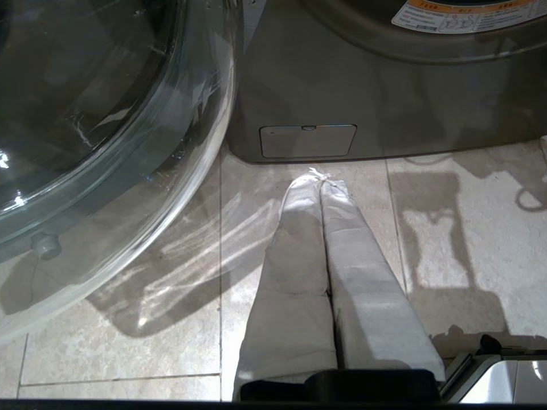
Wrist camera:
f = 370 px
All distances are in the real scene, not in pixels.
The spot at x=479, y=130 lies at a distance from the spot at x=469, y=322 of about 34.4 centimeters.
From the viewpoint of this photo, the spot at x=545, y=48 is 46.9 centimeters away.
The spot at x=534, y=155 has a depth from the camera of 74.2 centimeters.
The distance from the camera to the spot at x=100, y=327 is 63.7 centimeters.
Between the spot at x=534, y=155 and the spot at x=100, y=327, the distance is 89.7 centimeters.
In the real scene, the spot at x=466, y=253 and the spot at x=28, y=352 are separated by 78.5 centimeters, point to point.
